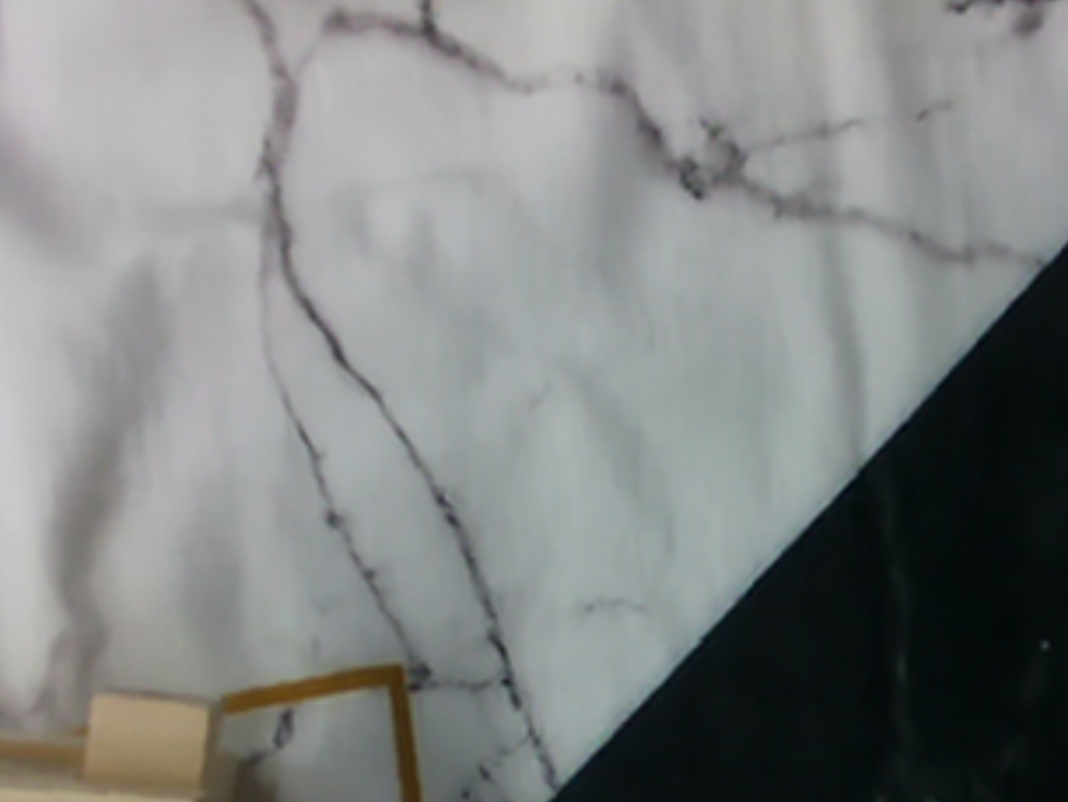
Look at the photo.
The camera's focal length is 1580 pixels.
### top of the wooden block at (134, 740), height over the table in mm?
73

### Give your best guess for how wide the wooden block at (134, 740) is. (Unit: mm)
27

